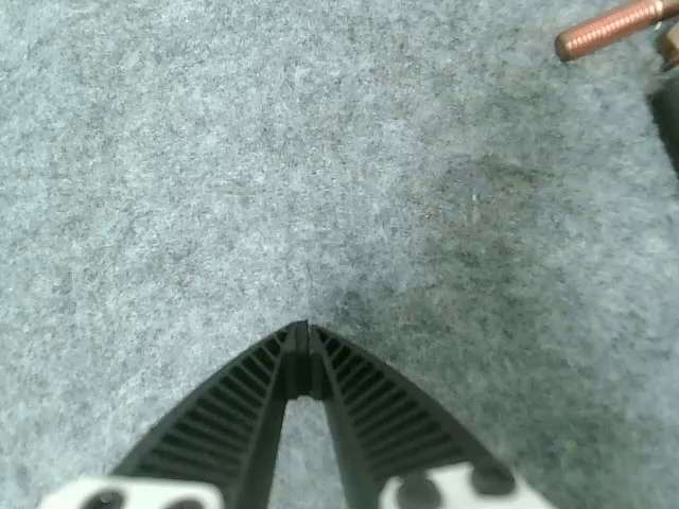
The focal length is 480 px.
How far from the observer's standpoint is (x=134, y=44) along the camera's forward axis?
185mm

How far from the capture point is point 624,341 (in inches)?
5.46

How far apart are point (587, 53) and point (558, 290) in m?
0.079

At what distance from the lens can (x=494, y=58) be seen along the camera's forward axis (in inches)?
6.40

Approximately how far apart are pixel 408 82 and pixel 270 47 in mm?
53

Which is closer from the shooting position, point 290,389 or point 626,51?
point 290,389

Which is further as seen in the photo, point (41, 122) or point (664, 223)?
point (41, 122)

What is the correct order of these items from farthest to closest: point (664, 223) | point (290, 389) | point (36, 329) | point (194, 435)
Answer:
point (36, 329)
point (664, 223)
point (290, 389)
point (194, 435)

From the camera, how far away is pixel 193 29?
0.601 ft

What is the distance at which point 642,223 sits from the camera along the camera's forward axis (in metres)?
0.145

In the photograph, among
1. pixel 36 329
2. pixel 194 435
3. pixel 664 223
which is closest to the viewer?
pixel 194 435

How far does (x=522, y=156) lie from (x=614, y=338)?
62 millimetres

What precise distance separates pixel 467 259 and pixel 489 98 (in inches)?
2.18

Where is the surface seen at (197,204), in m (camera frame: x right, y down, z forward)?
(-0.049, -0.017, 0.167)

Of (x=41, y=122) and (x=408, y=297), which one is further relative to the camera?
(x=41, y=122)

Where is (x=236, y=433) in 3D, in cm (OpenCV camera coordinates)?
(-1.9, 3.3, 8.8)

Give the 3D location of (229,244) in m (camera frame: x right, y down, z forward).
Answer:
(-0.037, -0.003, 0.162)

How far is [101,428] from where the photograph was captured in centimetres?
15.5

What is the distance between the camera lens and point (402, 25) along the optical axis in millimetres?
170

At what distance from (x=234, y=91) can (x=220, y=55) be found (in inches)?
0.66

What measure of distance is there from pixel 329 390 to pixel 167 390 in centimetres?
7.4

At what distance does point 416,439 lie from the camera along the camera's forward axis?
8.4cm

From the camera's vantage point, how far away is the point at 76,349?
0.532 ft
